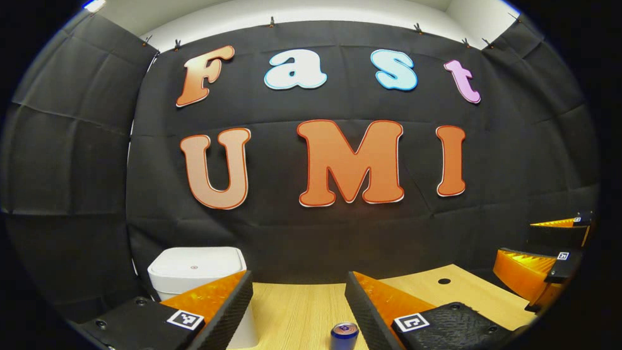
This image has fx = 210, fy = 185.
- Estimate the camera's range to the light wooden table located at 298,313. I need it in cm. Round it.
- 57 centimeters
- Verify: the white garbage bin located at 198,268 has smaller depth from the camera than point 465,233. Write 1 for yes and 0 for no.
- 1
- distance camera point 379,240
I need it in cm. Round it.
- 73 centimeters
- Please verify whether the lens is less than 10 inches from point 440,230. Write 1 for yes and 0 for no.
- 0
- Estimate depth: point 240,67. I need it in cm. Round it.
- 79 centimeters
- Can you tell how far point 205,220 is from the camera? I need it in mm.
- 760 millimeters
